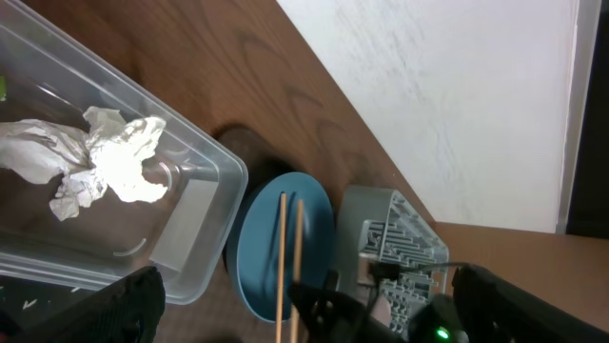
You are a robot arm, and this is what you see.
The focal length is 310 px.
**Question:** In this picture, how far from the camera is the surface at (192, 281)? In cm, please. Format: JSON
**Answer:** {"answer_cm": 26.2}

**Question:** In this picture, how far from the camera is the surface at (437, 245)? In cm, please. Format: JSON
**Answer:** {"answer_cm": 87.8}

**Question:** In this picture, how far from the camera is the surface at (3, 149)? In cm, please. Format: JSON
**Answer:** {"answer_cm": 21.4}

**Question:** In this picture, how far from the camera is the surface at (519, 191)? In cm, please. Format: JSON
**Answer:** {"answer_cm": 78.2}

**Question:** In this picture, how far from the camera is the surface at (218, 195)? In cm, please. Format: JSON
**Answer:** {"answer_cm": 30.1}

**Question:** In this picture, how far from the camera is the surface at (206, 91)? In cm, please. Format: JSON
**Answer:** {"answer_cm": 37.2}

